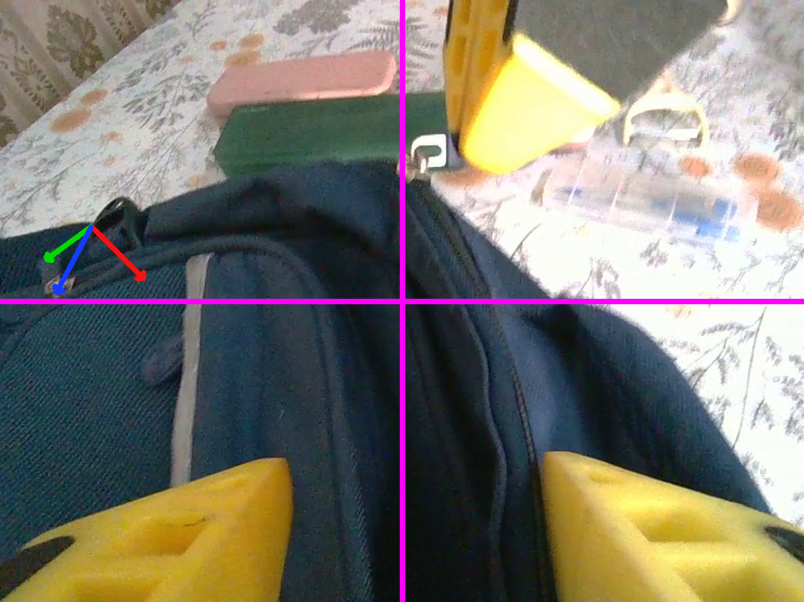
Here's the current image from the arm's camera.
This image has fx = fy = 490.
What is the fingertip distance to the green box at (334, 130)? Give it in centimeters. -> 33.2
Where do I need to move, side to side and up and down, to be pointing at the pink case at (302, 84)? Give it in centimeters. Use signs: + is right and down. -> [-9.2, -5.8]
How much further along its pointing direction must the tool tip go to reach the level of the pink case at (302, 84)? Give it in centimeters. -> 38.4
